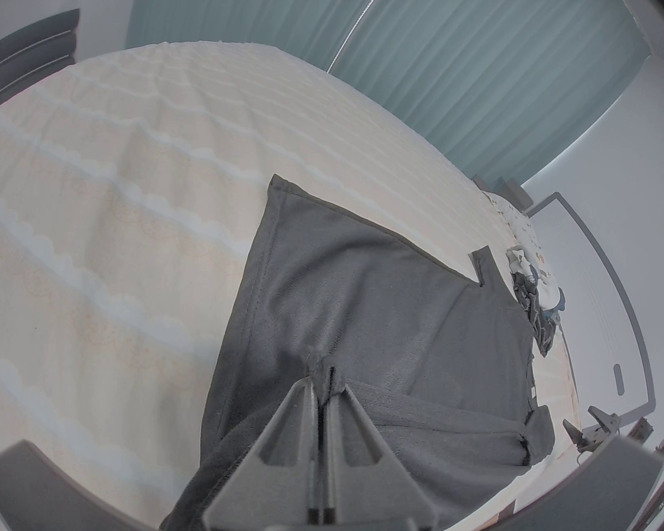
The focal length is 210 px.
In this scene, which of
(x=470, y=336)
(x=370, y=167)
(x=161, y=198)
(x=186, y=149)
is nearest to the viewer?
(x=161, y=198)

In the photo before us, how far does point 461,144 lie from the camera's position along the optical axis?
4.327 ft

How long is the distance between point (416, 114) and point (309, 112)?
1.252 m

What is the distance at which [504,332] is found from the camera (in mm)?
325

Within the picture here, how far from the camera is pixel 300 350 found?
127 mm

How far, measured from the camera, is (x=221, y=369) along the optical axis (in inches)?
4.05

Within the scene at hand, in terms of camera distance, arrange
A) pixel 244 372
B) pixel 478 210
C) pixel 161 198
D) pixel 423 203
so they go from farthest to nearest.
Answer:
1. pixel 478 210
2. pixel 423 203
3. pixel 161 198
4. pixel 244 372

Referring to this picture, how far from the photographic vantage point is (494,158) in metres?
1.348

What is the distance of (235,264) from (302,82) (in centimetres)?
66.0

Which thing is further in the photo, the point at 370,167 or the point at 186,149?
the point at 370,167

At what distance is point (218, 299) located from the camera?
0.408 ft

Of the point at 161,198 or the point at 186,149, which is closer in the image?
the point at 161,198

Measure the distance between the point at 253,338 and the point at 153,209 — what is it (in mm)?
121

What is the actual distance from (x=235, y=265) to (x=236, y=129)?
0.637ft

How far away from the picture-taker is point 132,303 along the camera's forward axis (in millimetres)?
93

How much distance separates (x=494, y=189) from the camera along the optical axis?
1.568 m

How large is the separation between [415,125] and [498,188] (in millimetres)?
960

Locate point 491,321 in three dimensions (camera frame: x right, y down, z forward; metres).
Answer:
(0.271, 0.093, 0.308)

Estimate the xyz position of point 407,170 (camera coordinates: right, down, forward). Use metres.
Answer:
(0.178, -0.223, 0.470)

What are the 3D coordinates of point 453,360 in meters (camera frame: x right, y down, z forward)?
(0.133, 0.102, 0.202)

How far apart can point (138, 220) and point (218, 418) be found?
0.459 ft

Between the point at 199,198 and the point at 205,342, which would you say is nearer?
the point at 205,342

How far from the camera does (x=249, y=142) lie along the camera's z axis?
0.724ft
